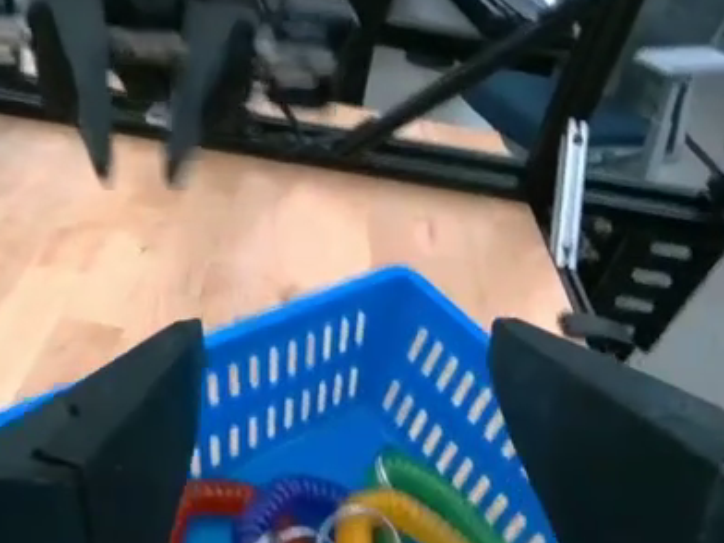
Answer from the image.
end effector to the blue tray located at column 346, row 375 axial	225 millimeters
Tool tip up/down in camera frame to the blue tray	down
